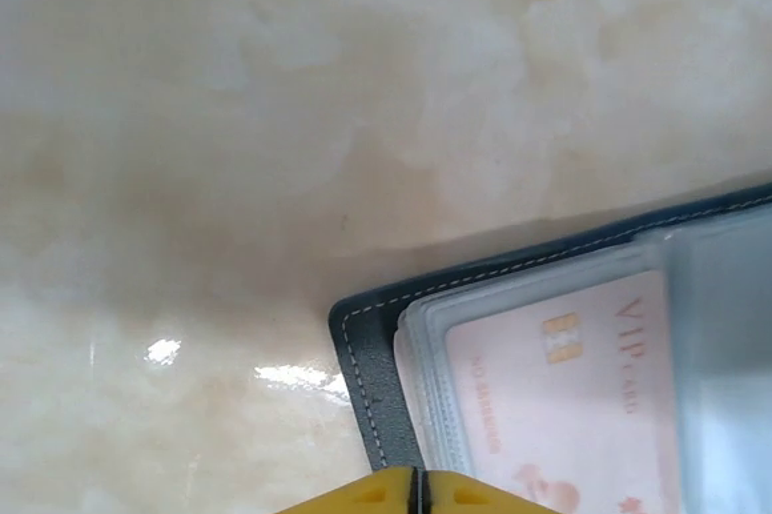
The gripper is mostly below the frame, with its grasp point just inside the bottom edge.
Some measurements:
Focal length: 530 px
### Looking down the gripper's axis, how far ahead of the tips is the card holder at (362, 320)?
4.2 cm or so.

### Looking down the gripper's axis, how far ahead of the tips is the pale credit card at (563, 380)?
3.7 cm or so.

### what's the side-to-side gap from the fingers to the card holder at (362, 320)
Something like 1.4 cm to the left.

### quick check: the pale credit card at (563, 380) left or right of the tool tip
I'm going with right.

